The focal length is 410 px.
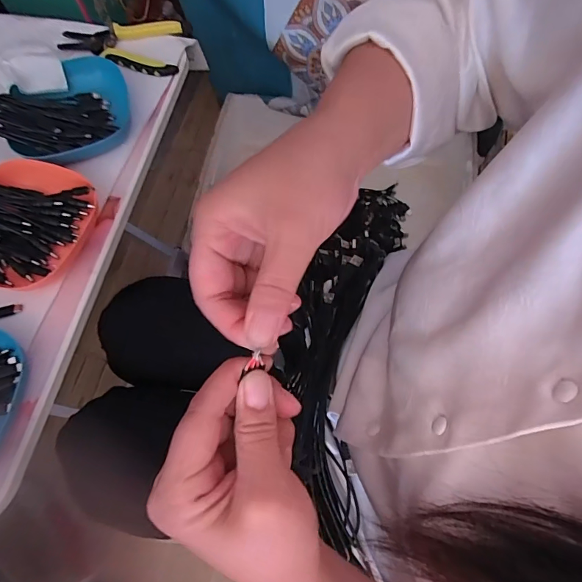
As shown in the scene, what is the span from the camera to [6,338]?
0.38 m

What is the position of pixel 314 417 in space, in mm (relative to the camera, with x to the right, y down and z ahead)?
(24, 128, 417)

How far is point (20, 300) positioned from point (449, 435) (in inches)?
15.78

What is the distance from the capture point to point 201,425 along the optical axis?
190 millimetres

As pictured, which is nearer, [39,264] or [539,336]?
[539,336]

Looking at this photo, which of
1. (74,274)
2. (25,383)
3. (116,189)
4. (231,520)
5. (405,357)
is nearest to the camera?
(231,520)

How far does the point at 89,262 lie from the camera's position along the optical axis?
42.3cm

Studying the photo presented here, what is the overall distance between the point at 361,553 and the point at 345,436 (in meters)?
0.14

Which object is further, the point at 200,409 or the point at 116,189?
the point at 116,189

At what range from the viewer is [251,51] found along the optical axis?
0.85m

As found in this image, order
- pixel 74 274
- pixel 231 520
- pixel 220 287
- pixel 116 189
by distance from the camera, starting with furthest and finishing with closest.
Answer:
pixel 116 189, pixel 74 274, pixel 220 287, pixel 231 520

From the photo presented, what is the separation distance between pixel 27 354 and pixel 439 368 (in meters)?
0.36

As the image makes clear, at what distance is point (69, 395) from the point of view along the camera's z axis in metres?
0.90

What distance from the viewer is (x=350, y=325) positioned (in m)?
0.45

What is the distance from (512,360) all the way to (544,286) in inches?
1.56

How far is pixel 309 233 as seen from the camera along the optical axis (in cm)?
19.8

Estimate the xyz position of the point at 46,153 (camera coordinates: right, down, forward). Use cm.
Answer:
(-26.6, -15.0, 44.9)

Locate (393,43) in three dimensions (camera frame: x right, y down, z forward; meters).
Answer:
(0.061, -0.147, 0.245)

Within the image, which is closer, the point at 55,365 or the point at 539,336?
the point at 539,336

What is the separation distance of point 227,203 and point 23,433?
0.31 meters

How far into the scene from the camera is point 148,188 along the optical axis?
3.335ft

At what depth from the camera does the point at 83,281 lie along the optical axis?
1.361 feet
